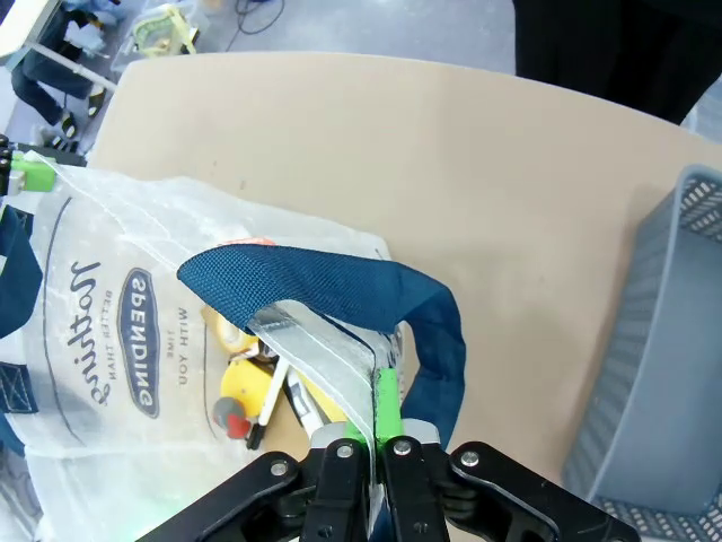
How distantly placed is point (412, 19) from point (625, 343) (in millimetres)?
1518

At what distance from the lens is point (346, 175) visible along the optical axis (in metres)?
0.406

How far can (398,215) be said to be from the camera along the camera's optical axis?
38.1 centimetres

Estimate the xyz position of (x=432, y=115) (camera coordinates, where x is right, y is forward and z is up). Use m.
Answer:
(0.066, 0.385, 0.163)

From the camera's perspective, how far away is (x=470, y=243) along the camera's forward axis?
354 millimetres

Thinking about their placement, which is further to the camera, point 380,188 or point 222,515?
point 380,188

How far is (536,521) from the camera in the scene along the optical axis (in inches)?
2.78

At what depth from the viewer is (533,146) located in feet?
1.128

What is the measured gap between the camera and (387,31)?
1.379m

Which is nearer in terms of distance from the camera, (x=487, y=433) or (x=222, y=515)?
(x=222, y=515)

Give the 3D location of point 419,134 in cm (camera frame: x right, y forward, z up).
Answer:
(5.2, 38.7, 14.3)

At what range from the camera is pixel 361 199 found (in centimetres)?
39.6

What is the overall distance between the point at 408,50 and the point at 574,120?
1223mm

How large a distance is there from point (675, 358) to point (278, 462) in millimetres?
317

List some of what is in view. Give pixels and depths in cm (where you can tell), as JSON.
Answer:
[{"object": "red knob", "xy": [238, 427]}, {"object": "navy handle", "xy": [339, 290], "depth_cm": 13.1}]

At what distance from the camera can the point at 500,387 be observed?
0.327 meters

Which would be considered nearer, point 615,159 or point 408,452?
point 408,452

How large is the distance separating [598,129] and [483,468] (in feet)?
1.140
